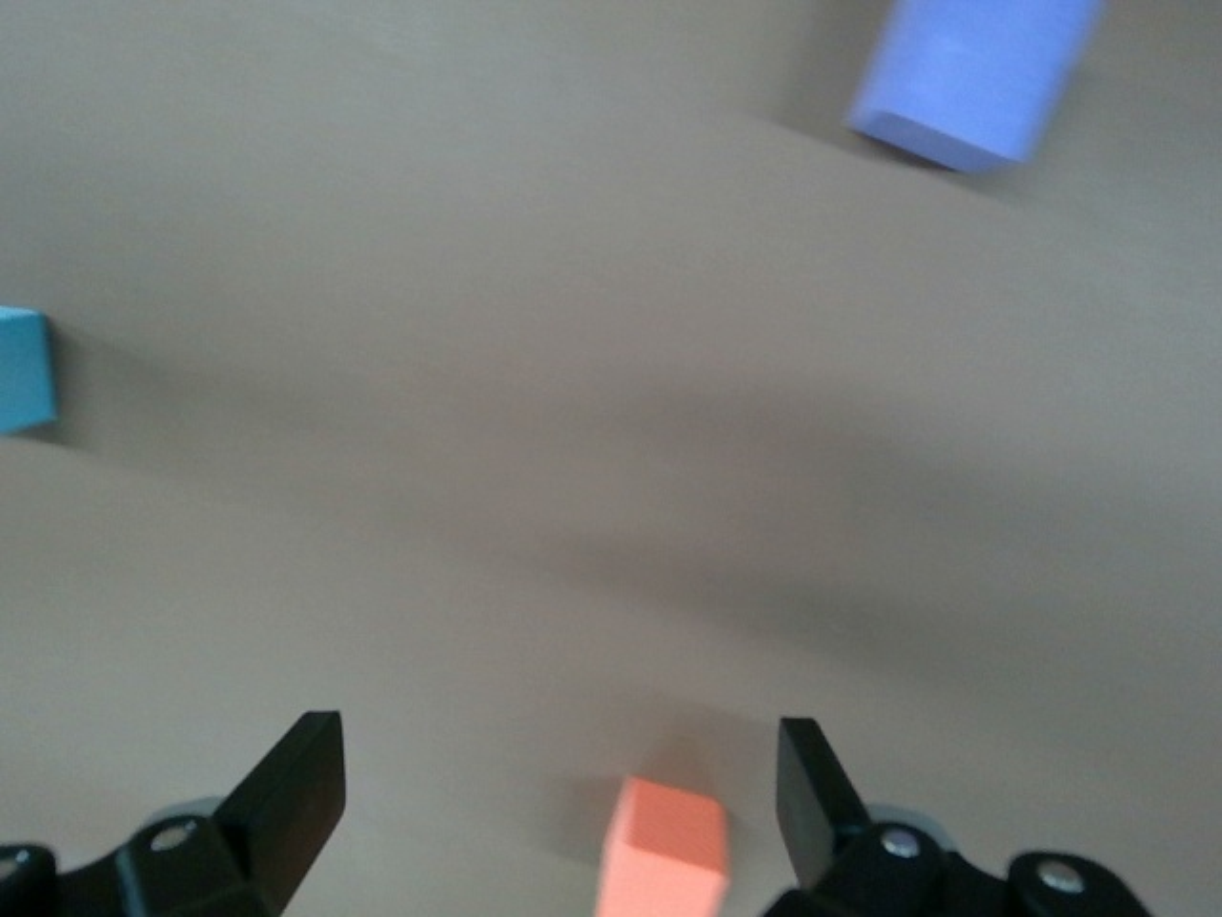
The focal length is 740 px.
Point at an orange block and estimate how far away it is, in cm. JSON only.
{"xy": [663, 849], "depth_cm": 42.5}
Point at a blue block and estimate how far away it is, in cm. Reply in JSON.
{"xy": [21, 369], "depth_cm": 40.1}
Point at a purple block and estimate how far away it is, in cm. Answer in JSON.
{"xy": [978, 75], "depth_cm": 28.6}
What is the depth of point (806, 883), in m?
0.13
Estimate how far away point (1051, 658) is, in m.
0.42
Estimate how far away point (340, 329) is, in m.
0.40
